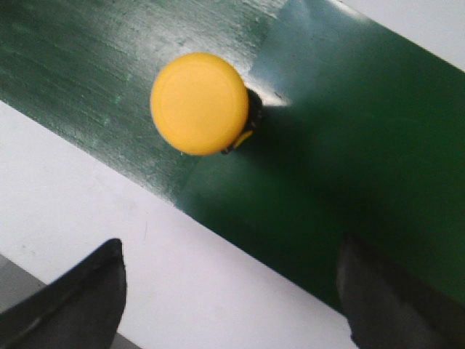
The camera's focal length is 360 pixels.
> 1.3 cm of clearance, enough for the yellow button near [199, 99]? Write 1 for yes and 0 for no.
0
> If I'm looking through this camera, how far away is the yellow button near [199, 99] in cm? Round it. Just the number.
11
